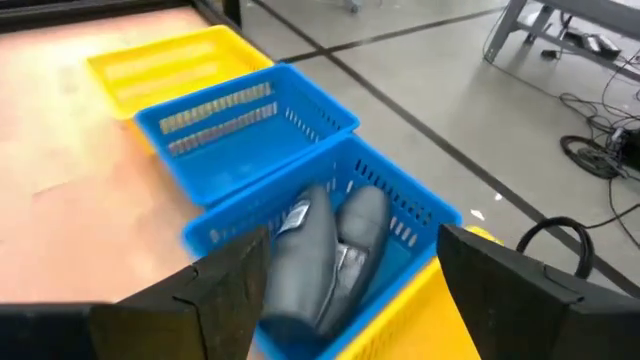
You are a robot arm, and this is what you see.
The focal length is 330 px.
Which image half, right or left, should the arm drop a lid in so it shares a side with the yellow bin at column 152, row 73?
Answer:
left
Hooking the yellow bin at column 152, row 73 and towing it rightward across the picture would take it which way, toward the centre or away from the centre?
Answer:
toward the centre
